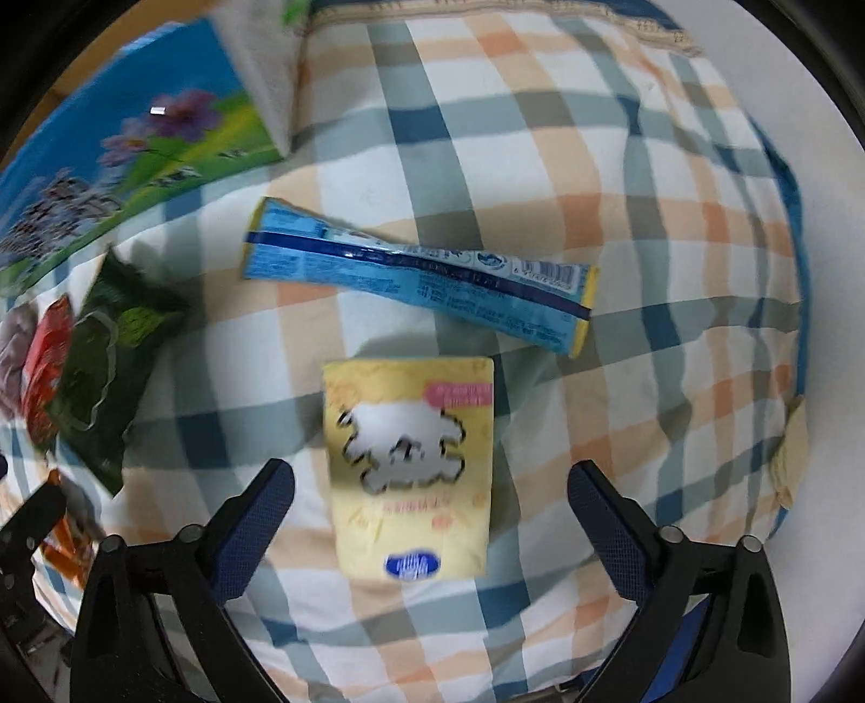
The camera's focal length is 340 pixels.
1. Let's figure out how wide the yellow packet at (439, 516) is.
Probably around 5.2 centimetres.
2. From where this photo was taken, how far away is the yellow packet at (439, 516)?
That's 10.4 centimetres.
